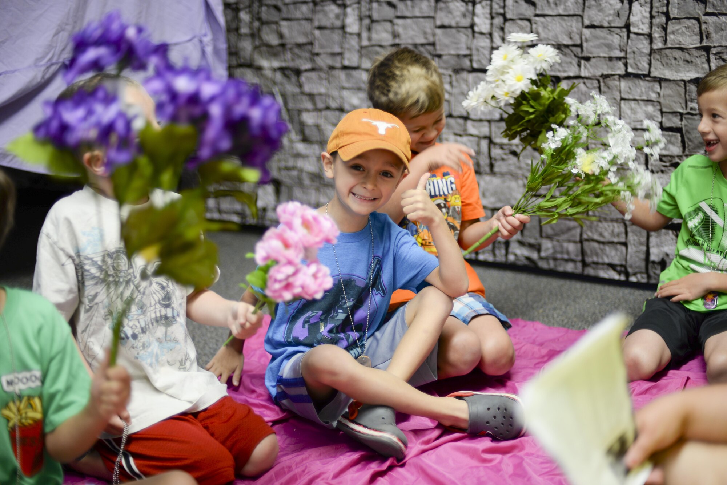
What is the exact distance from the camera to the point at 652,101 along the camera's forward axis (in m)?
2.22

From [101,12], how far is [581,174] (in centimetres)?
178

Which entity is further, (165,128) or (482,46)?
(482,46)

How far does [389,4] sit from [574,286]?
5.13 ft

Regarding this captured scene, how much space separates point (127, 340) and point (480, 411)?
76 centimetres

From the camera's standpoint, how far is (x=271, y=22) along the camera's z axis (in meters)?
2.89

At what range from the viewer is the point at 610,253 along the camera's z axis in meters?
2.39

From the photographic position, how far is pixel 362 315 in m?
1.35

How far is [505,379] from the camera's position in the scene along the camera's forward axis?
1536 millimetres

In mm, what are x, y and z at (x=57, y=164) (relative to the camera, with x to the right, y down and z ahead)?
(-343, -88, 611)

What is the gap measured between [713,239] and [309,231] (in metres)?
1.31

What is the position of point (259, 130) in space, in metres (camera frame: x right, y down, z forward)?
(-0.12, -0.13, 0.62)

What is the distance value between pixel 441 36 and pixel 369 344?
1.70 metres

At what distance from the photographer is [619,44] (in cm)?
224

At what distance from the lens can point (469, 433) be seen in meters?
1.24

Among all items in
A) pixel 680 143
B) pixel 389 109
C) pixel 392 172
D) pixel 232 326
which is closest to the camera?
pixel 232 326

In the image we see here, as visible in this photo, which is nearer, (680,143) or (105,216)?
(105,216)

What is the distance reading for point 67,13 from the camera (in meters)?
1.90

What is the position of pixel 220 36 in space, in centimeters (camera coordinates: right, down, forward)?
(-67, -97, 256)

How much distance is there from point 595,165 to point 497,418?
0.65 meters

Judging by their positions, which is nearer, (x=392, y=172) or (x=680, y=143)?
(x=392, y=172)

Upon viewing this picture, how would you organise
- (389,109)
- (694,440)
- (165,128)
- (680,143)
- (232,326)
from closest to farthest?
(165,128), (694,440), (232,326), (389,109), (680,143)

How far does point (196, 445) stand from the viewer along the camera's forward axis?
3.37 ft
